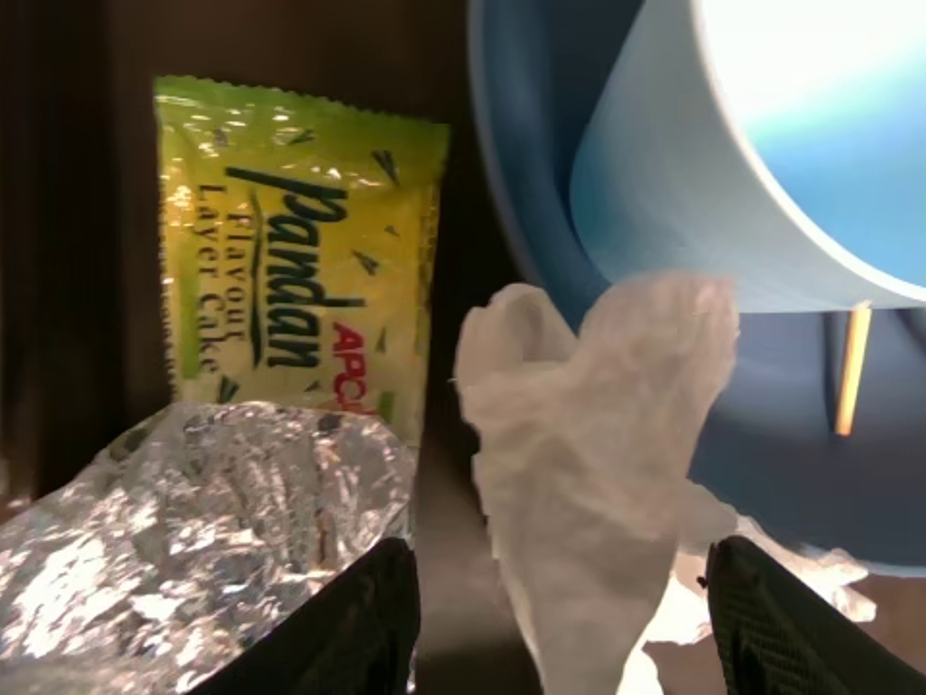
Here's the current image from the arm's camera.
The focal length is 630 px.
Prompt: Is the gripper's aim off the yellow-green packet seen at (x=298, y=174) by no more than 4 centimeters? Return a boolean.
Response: False

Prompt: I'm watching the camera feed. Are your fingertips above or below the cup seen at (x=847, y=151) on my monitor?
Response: Below.

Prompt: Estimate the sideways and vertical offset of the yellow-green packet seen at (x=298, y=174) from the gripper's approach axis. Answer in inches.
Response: Left: 2.1 inches and up: 1.9 inches.

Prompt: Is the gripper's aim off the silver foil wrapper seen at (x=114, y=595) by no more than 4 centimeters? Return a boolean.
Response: False

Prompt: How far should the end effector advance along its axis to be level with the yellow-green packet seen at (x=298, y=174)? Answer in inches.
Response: 2.4 inches.

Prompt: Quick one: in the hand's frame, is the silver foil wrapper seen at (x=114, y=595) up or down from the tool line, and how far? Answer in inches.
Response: Down: 0.8 inches.

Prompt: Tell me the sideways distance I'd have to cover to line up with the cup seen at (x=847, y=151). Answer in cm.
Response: Right: 6.5 centimeters.

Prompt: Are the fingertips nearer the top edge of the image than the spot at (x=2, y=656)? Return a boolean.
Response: True.

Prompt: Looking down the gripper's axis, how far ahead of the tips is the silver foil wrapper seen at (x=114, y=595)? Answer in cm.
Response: 1.3 centimeters.

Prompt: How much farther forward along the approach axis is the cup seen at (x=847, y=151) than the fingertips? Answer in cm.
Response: 7.2 centimeters.

